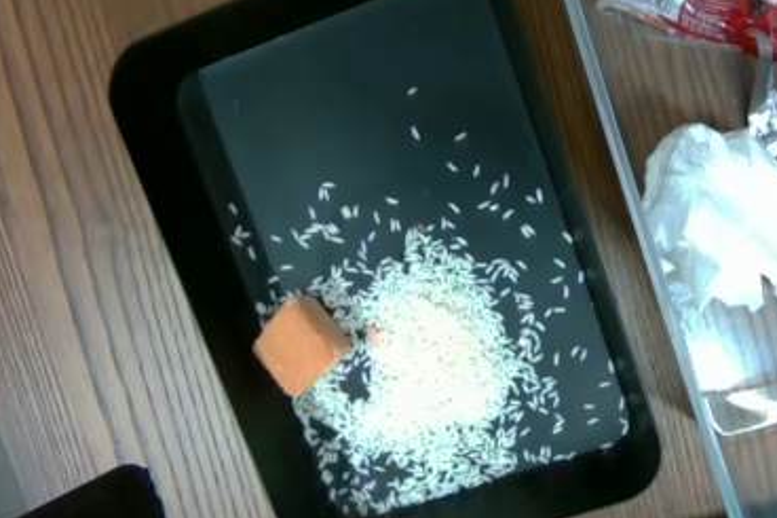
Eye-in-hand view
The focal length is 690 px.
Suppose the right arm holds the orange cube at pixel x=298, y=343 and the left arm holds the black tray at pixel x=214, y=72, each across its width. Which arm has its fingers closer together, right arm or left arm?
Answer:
Right arm
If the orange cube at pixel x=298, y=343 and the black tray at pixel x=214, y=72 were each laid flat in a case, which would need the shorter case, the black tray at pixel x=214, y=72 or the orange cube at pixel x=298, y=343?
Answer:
The orange cube
